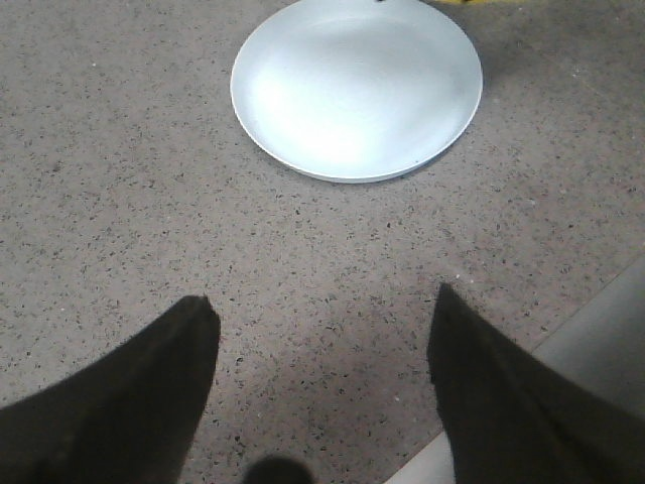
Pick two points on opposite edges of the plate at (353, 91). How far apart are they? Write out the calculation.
Actual size: about 18.0 cm
Opposite edges: (231, 91), (481, 91)
Size in the image = 481 - 231 = 250 px
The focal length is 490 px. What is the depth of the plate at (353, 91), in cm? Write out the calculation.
Distance = focal length * actual size / size in the image = 490 * 18.0 / 250 = 35.3 cm
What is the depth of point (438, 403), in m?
0.112
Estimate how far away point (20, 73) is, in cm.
41.5
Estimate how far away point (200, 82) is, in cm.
39.7
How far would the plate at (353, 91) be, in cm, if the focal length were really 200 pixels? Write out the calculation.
Distance = focal length * actual size / size in the image = 200 * 18.0 / 250 = 14.4 cm
